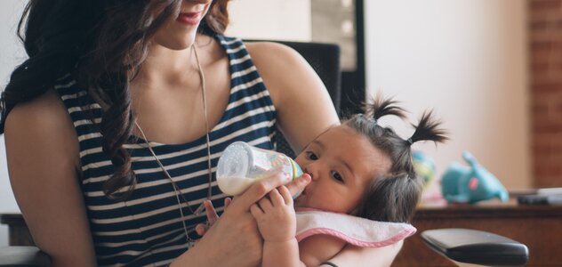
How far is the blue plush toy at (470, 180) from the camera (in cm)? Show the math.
Edge pixels: (440, 191), (508, 191)
True span: about 19.6 cm
Span in the image = 508 - 440 = 68 px
Focal length: about 690 px
Distance = focal length * true span / span in the image = 690 * 19.6 / 68 = 198.9 cm
